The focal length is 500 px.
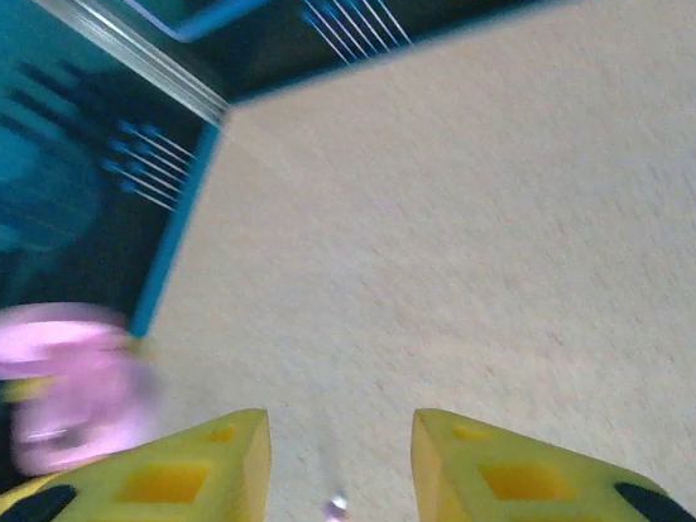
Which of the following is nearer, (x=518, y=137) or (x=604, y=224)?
(x=604, y=224)

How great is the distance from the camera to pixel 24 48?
70.2 centimetres

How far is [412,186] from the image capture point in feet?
1.80

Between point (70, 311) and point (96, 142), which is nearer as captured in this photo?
point (70, 311)

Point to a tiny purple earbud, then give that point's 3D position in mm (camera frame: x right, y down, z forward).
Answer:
(335, 511), at (-12, 229, 455)

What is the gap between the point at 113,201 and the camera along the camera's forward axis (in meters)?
0.81

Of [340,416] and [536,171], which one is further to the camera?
[340,416]

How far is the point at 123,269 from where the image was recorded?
82.1 centimetres

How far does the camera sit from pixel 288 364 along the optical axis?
0.56 meters

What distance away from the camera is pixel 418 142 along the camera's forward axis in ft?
1.86

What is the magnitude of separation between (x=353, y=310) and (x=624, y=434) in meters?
0.27

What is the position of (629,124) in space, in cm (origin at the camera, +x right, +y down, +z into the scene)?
(24.0, -11.7, 42.4)

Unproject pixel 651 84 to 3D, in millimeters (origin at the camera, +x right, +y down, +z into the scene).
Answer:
(260, -152, 426)

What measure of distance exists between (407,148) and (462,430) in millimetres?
522

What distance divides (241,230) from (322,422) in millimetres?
327

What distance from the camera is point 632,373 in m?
0.35

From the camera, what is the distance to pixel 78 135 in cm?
76.3

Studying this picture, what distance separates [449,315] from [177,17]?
0.62 m
